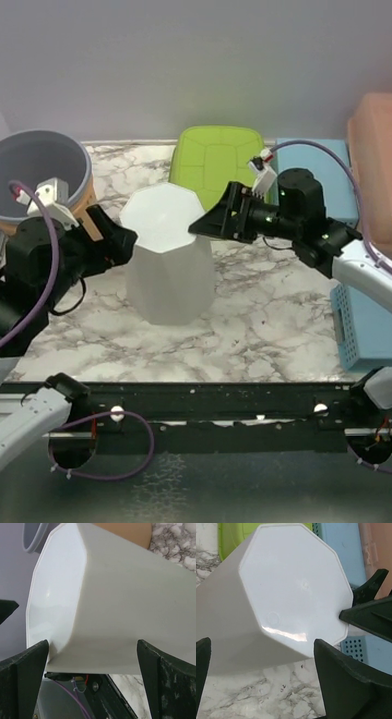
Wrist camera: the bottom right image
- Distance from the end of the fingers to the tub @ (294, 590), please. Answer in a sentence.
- The straight-line distance between the gripper tips and the tub @ (294, 590) is 0.087 m.
